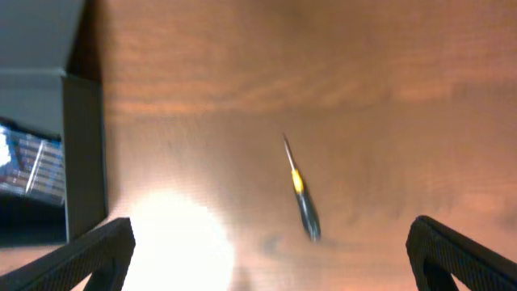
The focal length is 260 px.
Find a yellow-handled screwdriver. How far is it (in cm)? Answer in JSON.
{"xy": [308, 209], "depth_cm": 37.2}
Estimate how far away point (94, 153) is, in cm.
33.1
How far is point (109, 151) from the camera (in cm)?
35.0
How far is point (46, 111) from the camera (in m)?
0.337
